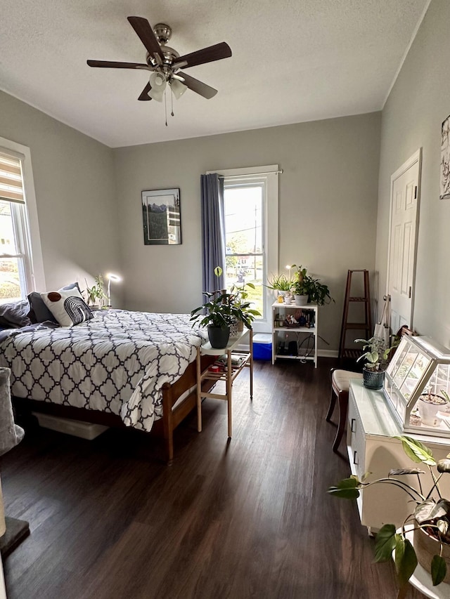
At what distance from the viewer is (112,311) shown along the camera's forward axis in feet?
12.1

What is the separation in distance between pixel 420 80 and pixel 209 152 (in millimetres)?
2715

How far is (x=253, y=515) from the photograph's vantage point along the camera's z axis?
1.70m

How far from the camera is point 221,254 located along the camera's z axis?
14.3 ft

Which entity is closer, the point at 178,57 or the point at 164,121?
the point at 178,57

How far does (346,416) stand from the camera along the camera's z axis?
217 cm

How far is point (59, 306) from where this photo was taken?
3055mm

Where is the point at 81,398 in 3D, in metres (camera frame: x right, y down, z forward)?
(-1.04, 0.72, 2.29)

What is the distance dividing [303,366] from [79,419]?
2.57 m

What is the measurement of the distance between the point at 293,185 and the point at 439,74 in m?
2.26

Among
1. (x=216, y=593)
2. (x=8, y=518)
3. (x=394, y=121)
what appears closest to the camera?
(x=216, y=593)

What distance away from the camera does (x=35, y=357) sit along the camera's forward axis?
7.93 feet

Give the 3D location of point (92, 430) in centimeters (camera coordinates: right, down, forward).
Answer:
(-101, 101, 241)

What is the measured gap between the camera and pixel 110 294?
185 inches

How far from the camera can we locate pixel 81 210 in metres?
4.10

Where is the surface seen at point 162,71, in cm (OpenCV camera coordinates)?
(-44, -162, 224)

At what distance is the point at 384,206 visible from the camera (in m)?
3.41

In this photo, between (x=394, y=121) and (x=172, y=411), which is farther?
(x=394, y=121)

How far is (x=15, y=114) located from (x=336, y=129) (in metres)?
3.55

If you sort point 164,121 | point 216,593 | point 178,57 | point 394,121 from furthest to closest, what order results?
1. point 164,121
2. point 394,121
3. point 178,57
4. point 216,593

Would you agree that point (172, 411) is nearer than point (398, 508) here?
No

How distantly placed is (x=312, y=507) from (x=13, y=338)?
249 cm

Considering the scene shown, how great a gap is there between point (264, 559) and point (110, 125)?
450cm
